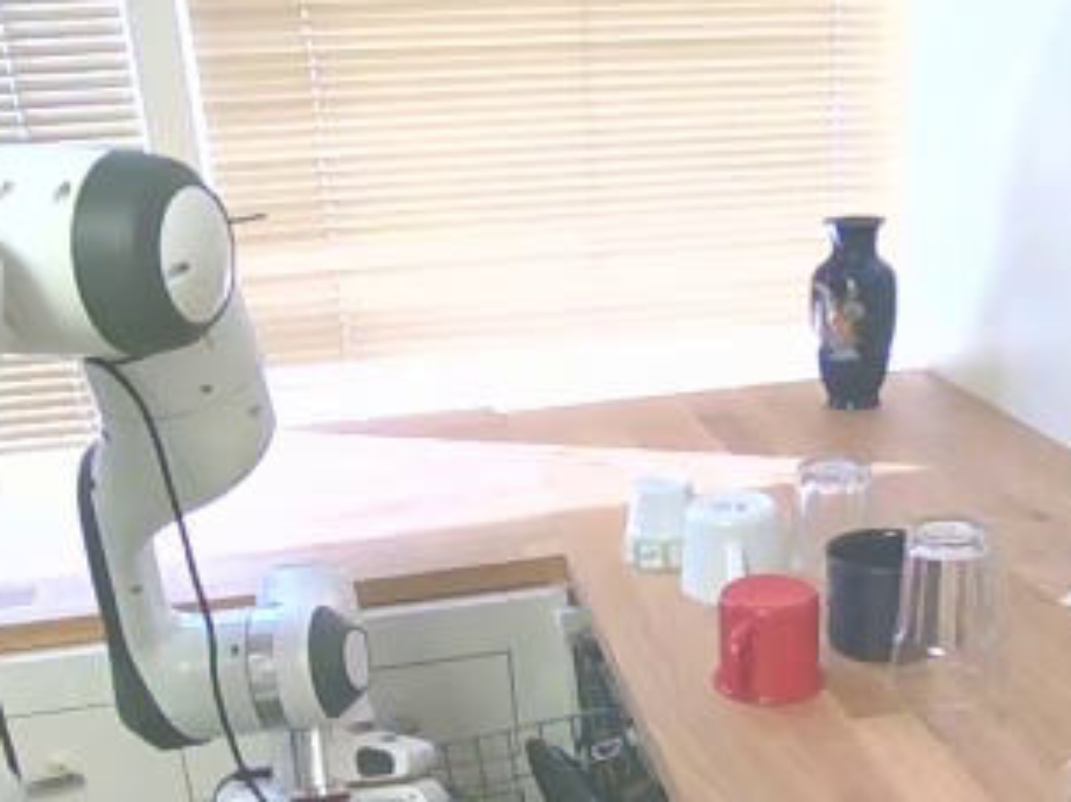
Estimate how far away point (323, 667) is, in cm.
99.9
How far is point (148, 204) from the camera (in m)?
0.663
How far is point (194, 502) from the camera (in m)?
0.883
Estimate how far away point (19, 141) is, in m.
0.705
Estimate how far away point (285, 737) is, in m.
1.088
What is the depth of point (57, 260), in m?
0.669
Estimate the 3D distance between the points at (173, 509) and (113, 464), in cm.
4.6
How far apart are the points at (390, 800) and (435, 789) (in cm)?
3.7
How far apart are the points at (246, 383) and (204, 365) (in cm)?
3.3
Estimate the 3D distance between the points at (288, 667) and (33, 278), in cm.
38.1
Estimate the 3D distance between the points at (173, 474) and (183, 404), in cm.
5.7
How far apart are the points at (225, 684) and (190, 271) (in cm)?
39.0
